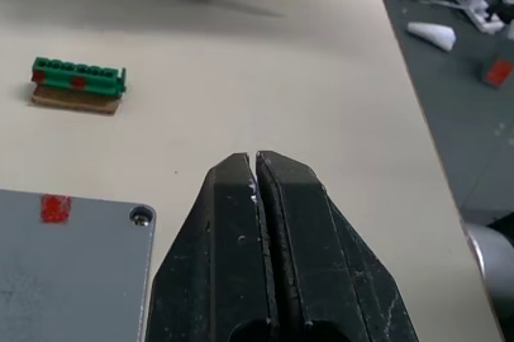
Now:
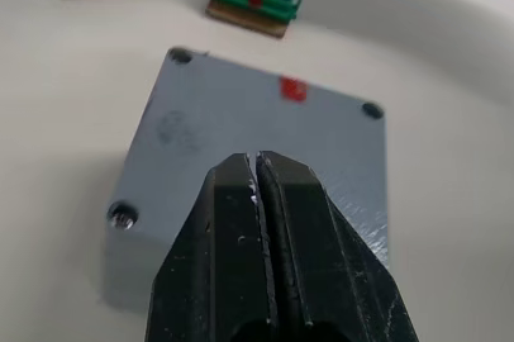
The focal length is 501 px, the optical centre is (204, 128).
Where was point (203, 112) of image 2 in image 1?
out of view
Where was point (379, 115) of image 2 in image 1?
[147, 220]
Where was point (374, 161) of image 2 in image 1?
[135, 276]
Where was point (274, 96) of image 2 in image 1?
[33, 221]
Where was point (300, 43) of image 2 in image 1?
[133, 115]
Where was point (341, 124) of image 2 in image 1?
[103, 240]
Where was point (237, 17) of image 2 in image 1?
[64, 100]
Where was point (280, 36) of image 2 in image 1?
[111, 112]
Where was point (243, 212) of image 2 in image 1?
on the gripper
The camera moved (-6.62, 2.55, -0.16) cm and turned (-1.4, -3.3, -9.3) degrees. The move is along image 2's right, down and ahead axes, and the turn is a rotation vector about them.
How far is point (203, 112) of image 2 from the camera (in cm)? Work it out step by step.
In image 1: out of view, so can't triangulate
Depth ≈ 14.1 cm
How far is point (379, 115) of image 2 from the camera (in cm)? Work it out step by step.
In image 1: (147, 220)
Lens distortion: small
With the camera's turn undone = (147, 220) rotated by (1.4, 3.3, 9.3) degrees = (163, 199)
Disparity in x = 163 − 379 = -216 px
Pixels from centre = 163 − 204 = -41 px
Depth = (focal length × move right − pixels from centre × move ahead) ÷ disparity = (501 × (-6.62) − (-41) × (-0.16)) ÷ (-216) = (-3316.62 − 6.56) ÷ (-216) = -3323.18 ÷ (-216) = 15.4 cm
